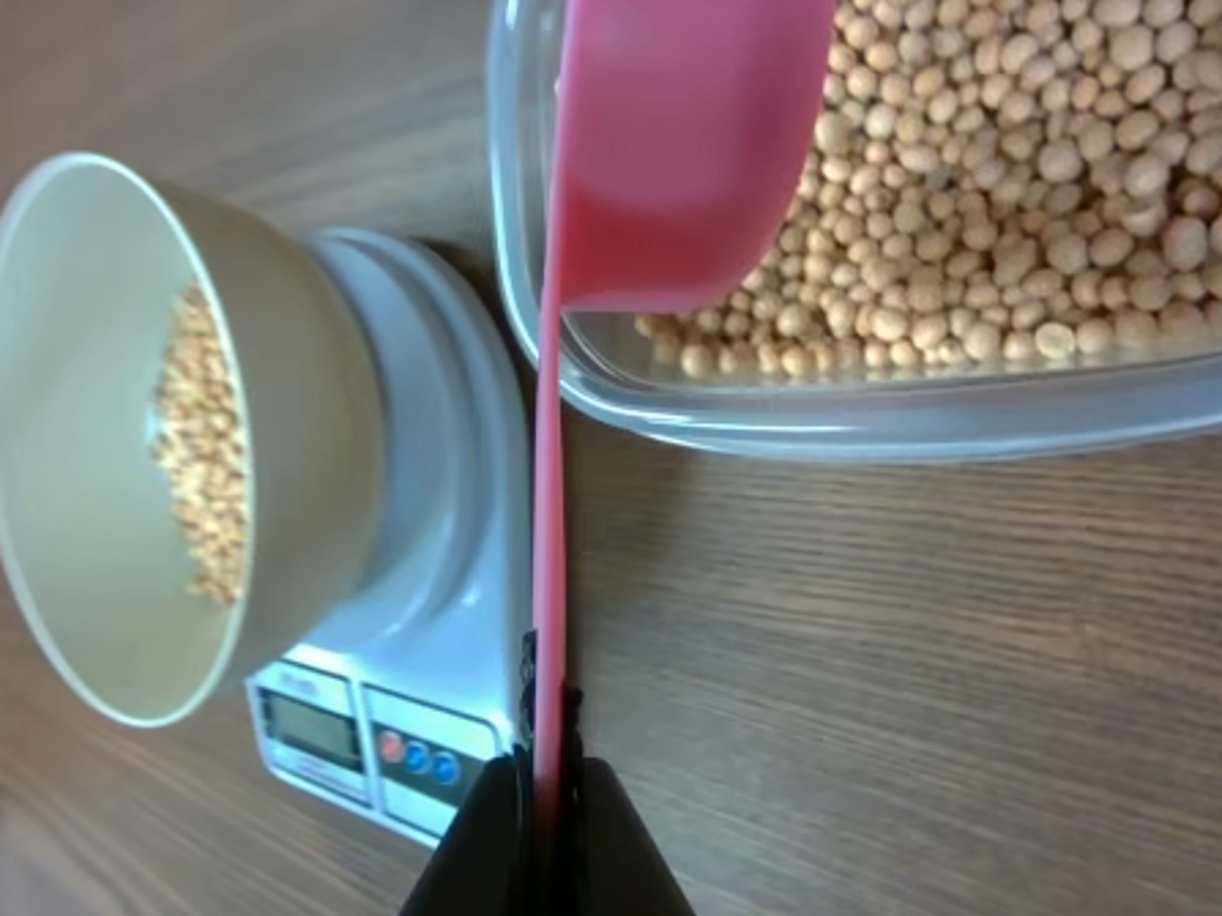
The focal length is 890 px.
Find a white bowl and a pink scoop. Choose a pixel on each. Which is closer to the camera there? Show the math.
White bowl: pixel (107, 241), depth ≈ 28.8 cm
Pink scoop: pixel (690, 58), depth ≈ 11.2 cm
Compare the depths: 11.2 < 28.8
Closer: pink scoop
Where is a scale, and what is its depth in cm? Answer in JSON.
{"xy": [386, 698], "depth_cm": 31.5}
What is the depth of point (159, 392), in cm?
33.8
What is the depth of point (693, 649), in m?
0.258
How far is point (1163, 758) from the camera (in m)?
0.187
